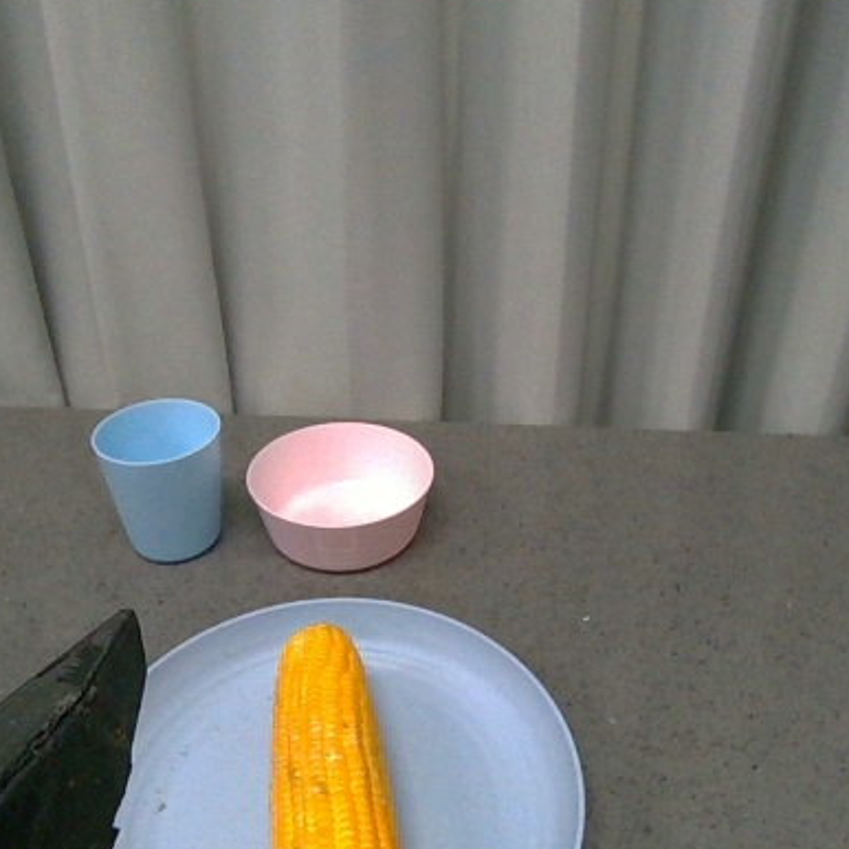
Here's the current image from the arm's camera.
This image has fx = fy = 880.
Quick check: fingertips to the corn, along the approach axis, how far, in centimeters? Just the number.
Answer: 15.8
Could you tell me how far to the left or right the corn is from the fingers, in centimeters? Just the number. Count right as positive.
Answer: -4.2
